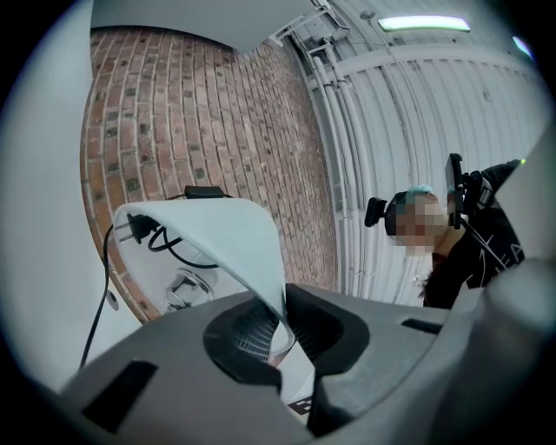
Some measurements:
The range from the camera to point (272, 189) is 0.74 m.
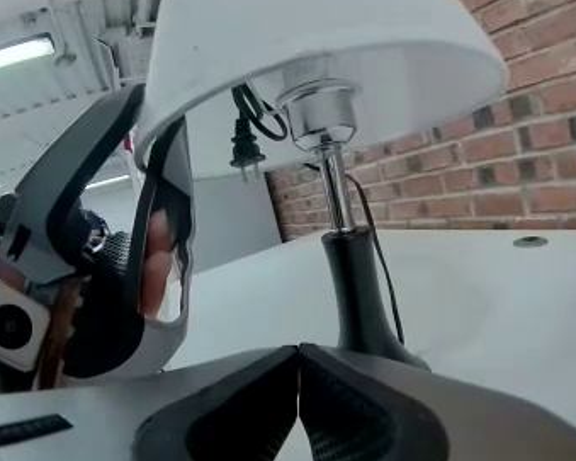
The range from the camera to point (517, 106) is 0.34 m.
